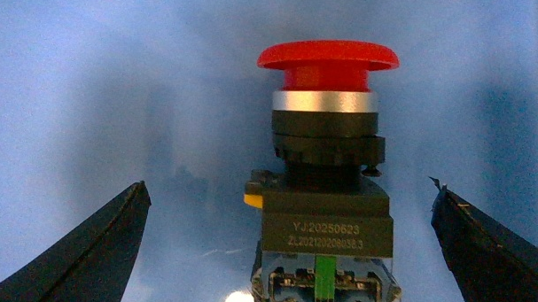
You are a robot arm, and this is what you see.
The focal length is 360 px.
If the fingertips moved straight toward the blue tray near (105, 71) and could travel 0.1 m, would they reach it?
Yes.

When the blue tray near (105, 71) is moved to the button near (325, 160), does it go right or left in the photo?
right

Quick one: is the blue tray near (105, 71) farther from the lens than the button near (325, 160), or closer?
farther

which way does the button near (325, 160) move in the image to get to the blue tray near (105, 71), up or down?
up

